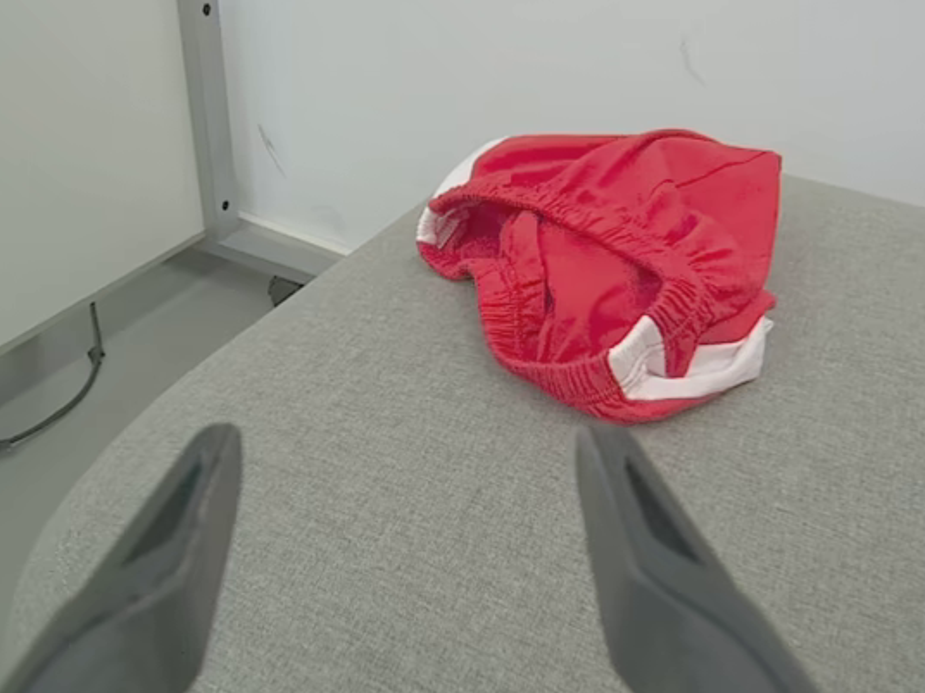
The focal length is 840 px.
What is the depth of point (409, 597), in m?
0.269
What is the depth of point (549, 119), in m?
0.754
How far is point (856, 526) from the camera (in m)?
0.272
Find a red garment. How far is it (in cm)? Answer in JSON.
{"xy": [604, 233], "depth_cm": 35.3}
